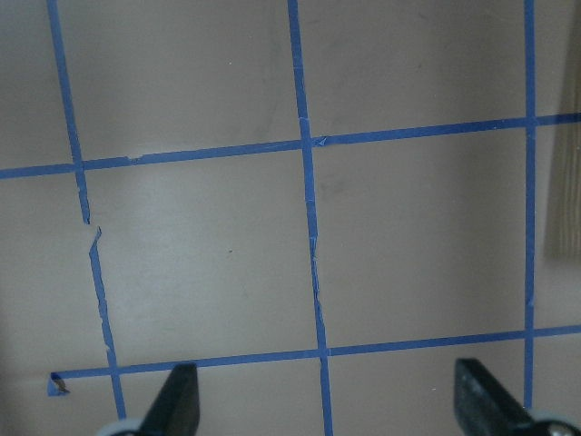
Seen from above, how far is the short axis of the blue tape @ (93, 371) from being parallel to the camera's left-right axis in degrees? 83
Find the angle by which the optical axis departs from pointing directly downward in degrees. 11
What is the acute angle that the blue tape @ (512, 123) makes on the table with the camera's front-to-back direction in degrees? 82
